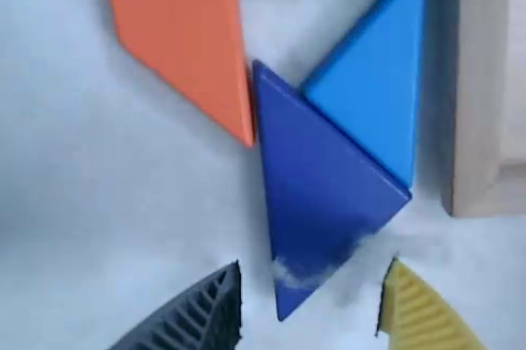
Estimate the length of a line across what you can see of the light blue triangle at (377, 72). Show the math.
Actual span ≈ 2.2 cm
Edge pixels: (316, 69), (418, 75)
Span in pixels = √((418 - 316)² + (75 - 69)²) = 102 px
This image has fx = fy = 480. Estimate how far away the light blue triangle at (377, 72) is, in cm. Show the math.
Distance from the camera = focal length × actual span / span in pixels = 480 × 2.2 / 102 = 10.4 cm
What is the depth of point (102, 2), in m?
0.11
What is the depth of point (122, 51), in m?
0.11
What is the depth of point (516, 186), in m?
0.12
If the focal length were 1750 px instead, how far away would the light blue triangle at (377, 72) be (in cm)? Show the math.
Distance from the camera = focal length × actual span / span in pixels = 1750 × 2.2 / 102 = 37.7 cm
